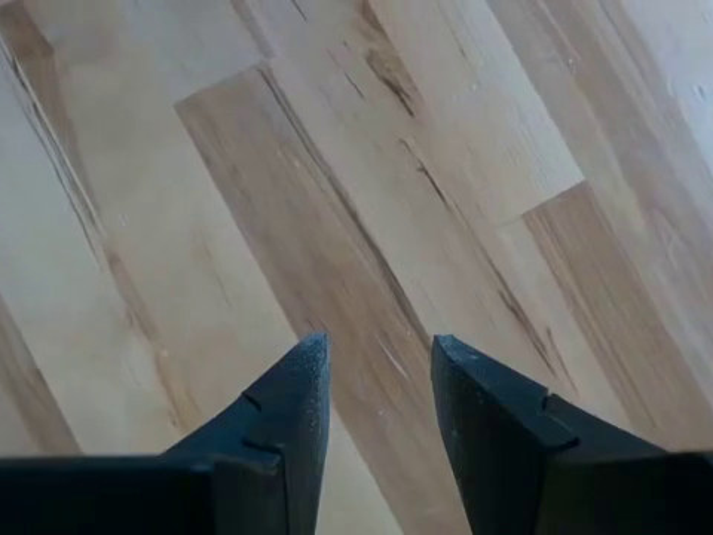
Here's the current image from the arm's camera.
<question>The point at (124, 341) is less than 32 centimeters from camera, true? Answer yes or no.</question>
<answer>Yes.</answer>
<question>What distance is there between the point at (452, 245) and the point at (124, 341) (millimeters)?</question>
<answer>130 millimeters or so.</answer>
